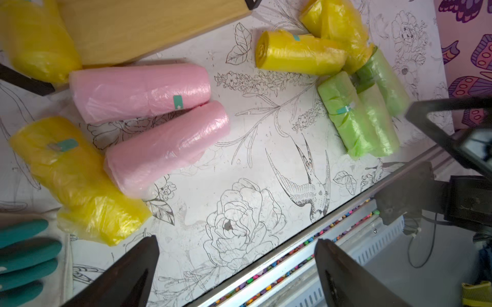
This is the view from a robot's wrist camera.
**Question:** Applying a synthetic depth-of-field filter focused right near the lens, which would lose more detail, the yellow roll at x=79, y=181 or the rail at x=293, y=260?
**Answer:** the rail

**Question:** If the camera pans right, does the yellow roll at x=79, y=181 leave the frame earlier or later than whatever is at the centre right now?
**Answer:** earlier

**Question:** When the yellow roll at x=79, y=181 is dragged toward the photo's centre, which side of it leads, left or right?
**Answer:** right

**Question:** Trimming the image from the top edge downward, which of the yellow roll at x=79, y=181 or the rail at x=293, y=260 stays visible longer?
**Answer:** the rail

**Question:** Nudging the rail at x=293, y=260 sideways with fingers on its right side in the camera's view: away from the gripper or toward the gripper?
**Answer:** toward the gripper

